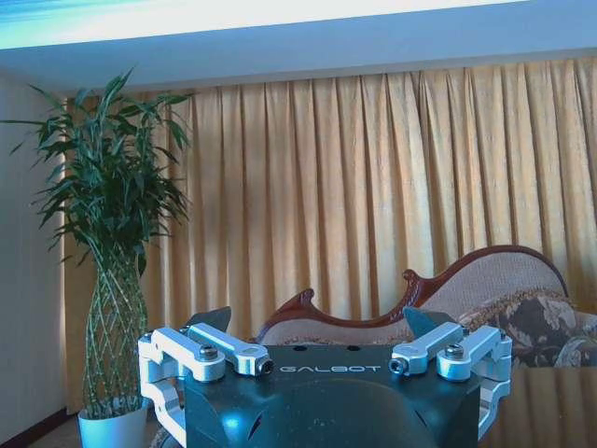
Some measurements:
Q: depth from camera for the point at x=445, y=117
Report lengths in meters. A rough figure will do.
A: 2.59 m
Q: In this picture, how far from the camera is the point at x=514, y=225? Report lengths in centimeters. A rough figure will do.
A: 252 cm
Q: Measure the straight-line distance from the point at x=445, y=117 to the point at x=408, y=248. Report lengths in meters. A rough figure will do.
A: 0.97 m
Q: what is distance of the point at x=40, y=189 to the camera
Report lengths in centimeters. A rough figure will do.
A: 248 cm
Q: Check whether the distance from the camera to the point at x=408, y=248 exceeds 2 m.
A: Yep
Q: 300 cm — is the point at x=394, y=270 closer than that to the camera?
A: Yep
